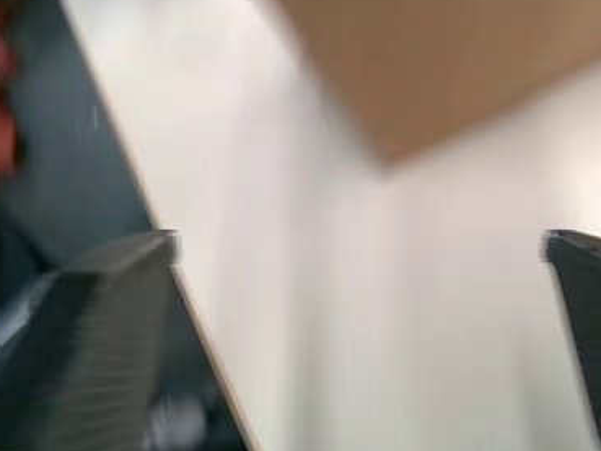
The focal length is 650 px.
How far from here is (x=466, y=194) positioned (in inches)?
7.46

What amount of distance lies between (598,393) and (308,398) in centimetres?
11.0

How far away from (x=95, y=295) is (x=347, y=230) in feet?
0.444

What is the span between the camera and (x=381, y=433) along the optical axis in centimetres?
17.2

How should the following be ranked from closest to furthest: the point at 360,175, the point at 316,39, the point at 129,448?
1. the point at 129,448
2. the point at 316,39
3. the point at 360,175

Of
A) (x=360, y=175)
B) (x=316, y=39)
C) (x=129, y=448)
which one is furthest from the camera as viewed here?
(x=360, y=175)

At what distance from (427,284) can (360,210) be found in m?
0.034

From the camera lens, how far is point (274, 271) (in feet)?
0.691

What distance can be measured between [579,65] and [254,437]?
14.3cm

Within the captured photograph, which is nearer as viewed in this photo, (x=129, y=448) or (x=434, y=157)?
(x=129, y=448)

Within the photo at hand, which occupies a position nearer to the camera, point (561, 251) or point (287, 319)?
point (561, 251)

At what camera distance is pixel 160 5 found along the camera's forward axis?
0.313 metres

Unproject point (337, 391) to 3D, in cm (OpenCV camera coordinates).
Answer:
(1.1, 4.6, 18.4)

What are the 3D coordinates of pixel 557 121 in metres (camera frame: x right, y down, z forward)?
(0.076, -0.031, 0.185)

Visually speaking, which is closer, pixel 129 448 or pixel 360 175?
pixel 129 448

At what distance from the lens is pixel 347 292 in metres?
0.195

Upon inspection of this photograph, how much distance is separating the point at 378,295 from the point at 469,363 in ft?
0.111

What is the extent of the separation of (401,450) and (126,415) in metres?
0.106

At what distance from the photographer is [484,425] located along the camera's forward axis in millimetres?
160

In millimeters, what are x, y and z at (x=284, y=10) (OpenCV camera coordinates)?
(-4, -48, 141)

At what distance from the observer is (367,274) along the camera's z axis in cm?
19.4

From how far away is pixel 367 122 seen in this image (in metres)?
0.182

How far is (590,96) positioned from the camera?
0.602 feet
